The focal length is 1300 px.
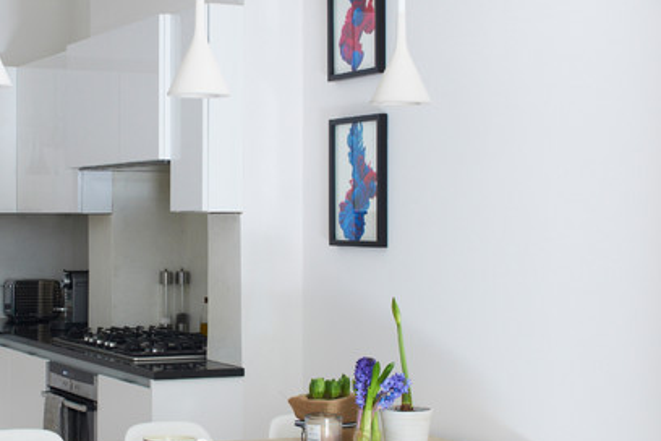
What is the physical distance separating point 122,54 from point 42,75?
104 cm

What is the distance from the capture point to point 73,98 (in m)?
5.62

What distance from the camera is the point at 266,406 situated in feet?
15.7

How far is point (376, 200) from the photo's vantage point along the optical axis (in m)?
4.27

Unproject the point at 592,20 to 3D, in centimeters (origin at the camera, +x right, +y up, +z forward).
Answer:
(65, 50, 339)

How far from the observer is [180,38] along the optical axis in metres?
4.78

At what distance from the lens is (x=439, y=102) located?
3.99 m

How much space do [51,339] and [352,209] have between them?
1827mm

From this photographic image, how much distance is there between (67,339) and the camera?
5.56 meters

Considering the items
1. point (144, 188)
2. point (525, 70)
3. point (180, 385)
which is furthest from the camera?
point (144, 188)

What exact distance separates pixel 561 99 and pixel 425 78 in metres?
0.65

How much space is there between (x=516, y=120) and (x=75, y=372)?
2334 mm

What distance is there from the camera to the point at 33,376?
558cm

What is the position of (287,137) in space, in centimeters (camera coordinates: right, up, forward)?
(-16, 30, 476)

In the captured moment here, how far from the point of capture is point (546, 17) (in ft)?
11.6

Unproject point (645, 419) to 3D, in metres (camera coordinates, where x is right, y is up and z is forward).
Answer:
(0.76, -0.48, 3.20)

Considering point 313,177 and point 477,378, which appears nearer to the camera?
point 477,378

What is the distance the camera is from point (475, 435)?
3.82 m

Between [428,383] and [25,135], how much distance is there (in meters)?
2.97

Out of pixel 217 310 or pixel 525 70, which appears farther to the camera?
pixel 217 310

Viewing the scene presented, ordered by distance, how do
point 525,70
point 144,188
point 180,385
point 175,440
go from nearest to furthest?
1. point 175,440
2. point 525,70
3. point 180,385
4. point 144,188

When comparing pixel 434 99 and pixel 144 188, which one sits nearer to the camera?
pixel 434 99

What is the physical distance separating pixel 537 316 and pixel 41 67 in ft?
10.8
